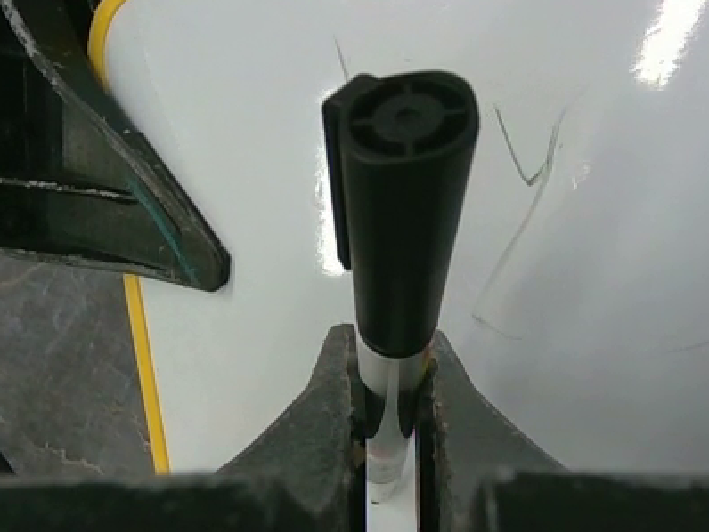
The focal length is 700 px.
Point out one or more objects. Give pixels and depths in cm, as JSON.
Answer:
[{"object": "marker", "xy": [405, 191], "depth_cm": 6.4}]

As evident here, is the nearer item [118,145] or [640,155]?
[640,155]

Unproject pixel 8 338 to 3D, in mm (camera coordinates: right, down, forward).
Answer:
(-222, 47, 463)

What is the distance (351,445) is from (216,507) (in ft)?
0.182

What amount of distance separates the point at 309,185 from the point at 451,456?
0.123 metres

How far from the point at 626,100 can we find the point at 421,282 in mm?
98

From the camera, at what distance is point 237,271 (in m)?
0.212

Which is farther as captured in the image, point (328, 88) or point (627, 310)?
point (328, 88)

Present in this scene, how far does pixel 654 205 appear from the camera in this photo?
154 millimetres

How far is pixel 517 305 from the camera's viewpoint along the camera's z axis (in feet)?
0.568

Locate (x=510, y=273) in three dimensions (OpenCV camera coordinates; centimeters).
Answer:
(3.9, 0.2, 17.3)

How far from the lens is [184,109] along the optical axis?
21.0cm

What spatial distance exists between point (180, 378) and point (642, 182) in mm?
154

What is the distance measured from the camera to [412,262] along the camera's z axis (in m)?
0.076

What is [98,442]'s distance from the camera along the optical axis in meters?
0.390

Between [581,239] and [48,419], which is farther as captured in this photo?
[48,419]

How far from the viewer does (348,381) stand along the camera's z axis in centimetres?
11.4

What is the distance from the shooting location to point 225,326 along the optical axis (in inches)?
8.58
